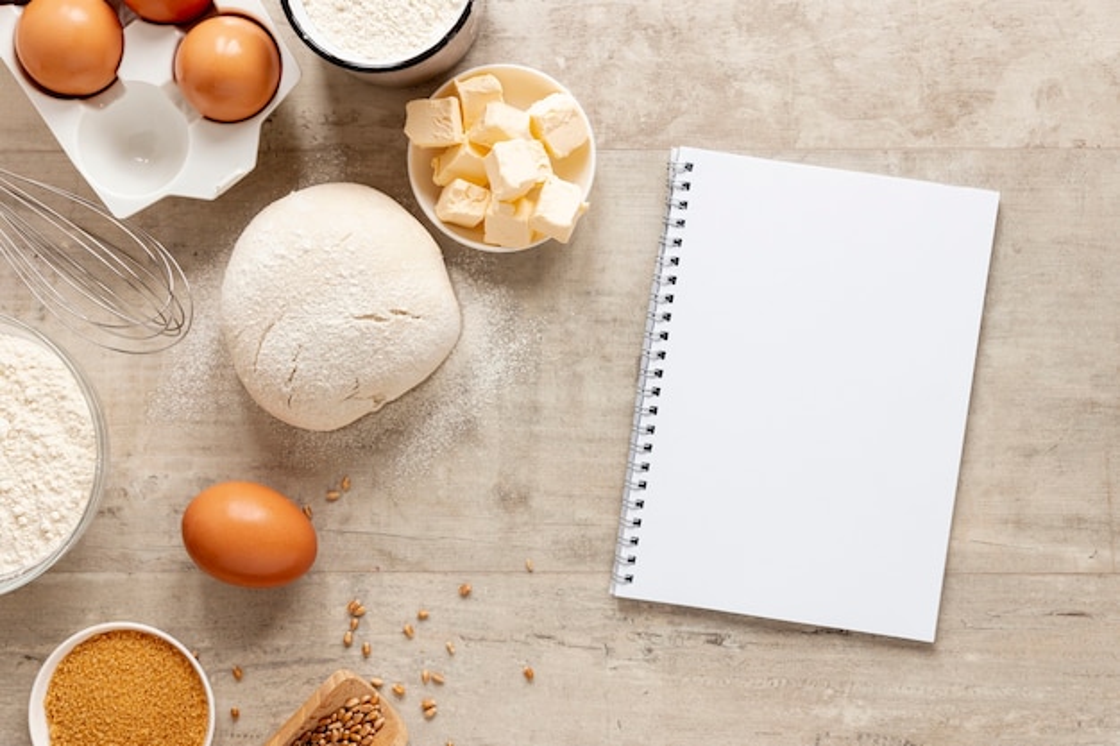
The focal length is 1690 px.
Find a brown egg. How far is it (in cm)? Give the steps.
Location: (249, 535)
Opposite edges: (183, 516), (313, 555)
Size in the image = √((313 − 183)² + (555 − 516)²) = 136 px
Real size ≈ 6.0 cm
Distance from the camera = focal length × real size / size in the image = 1690 × 6.0 / 136 = 74.6 cm
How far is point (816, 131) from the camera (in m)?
0.786
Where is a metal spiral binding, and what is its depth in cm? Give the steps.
Location: (653, 369)
Opposite edges: (621, 584), (682, 165)
Size in the image = √((682 − 621)² + (584 − 165)²) = 423 px
Real size ≈ 19.6 cm
Distance from the camera = focal length × real size / size in the image = 1690 × 19.6 / 423 = 78.3 cm
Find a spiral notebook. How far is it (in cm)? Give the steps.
Location: (806, 394)
Opposite edges: (773, 616), (834, 169)
Size in the image = √((834 − 773)² + (616 − 169)²) = 451 px
Real size ≈ 20.9 cm
Distance from the camera = focal length × real size / size in the image = 1690 × 20.9 / 451 = 78.3 cm
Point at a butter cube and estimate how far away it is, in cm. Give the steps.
Location: (516, 167)
Opposite edges: (491, 185), (544, 151)
Size in the image = √((544 − 491)² + (185 − 151)²) = 63 px
Real size ≈ 2.8 cm
Distance from the camera = focal length × real size / size in the image = 1690 × 2.8 / 63 = 75.1 cm
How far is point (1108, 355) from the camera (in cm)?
78.9
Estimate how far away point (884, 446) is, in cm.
78.6
